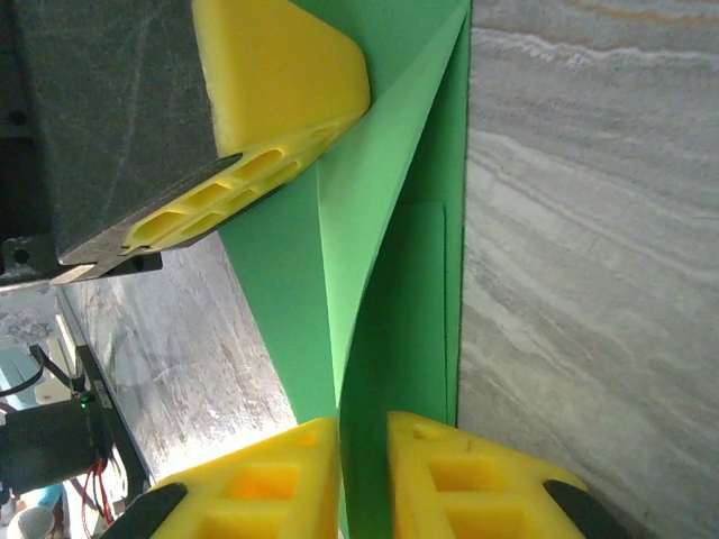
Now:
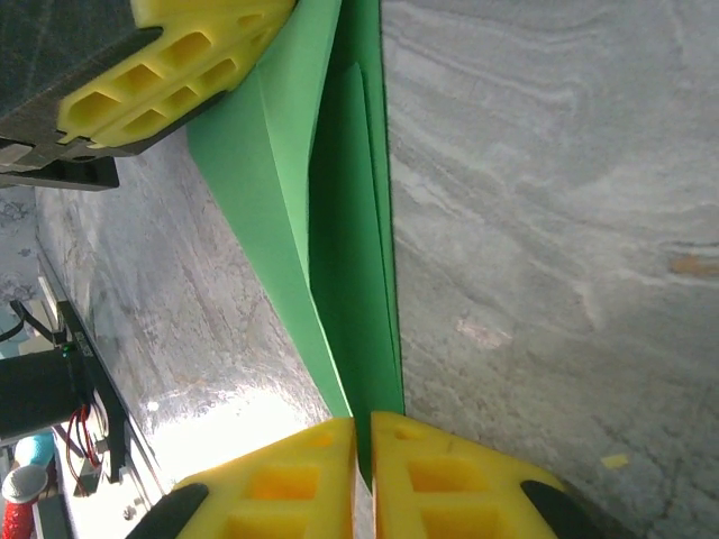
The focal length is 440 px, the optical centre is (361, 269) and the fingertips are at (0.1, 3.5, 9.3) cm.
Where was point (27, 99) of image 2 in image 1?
[101, 231]
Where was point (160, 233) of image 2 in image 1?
[196, 304]
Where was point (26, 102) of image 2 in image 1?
[99, 234]
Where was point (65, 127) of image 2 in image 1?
[129, 242]
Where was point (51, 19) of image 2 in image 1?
[130, 150]
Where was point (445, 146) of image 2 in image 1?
[555, 297]
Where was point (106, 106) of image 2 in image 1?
[171, 219]
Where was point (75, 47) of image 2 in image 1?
[154, 178]
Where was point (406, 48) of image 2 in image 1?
[506, 184]
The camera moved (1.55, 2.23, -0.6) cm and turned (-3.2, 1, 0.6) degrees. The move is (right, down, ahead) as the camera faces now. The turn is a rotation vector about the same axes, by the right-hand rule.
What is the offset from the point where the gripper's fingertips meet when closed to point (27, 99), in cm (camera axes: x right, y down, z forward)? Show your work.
In image 1: (101, 231)
Lens distortion: small
With the camera's turn undone = (101, 231) rotated by (3.2, -1, -0.6) degrees = (88, 208)
Parallax in y = 208 − 99 = 109 px
Pixels from centre = 208 − 269 = -61 px
Depth = (focal length × move down − pixels from centre × move ahead) / parallax = (440 × 2.23 − (-61) × (-0.6)) / 109 = (981.2 − 36.6) / 109 = 944.6 / 109 = 8.7 cm
Right of the camera = (x − centre x) × depth / focal length = (27 − 361) × 8.7 / 440 = -6.6 cm
Down from the camera = (y − centre y) × depth / focal length = (99 − 269) × 8.7 / 440 = -3.4 cm
From the fingertips = (right, down, depth) − fingertips = (-6.6, -3.4, 8.7) − (0.1, 3.5, 9.3) = (-6.7, -6.9, -0.6) cm
If I closed now, would that point be between the fingertips? no
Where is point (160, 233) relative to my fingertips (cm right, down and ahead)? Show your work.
In image 1: (196, 304)
Lens distortion: small
With the camera's turn undone = (196, 304) rotated by (3.2, -1, -0.6) degrees = (188, 281)
Parallax in y = 281 − 233 = 48 px
Pixels from centre = 281 − 269 = 12 px
Depth = (focal length × move down − pixels from centre × move ahead) / parallax = (440 × 2.23 − 12 × (-0.6)) / 48 = (981.2 − (-7.2)) / 48 = 988.4 / 48 = 20.6 cm
Right of the camera = (x − centre x) × depth / focal length = (160 − 361) × 20.6 / 440 = -9.4 cm
Down from the camera = (y − centre y) × depth / focal length = (233 − 269) × 20.6 / 440 = -1.7 cm
From the fingertips = (right, down, depth) − fingertips = (-9.4, -1.7, 20.6) − (0.1, 3.5, 9.3) = (-9.5, -5.2, 11.3) cm
If I closed now, would that point be between the fingertips? no
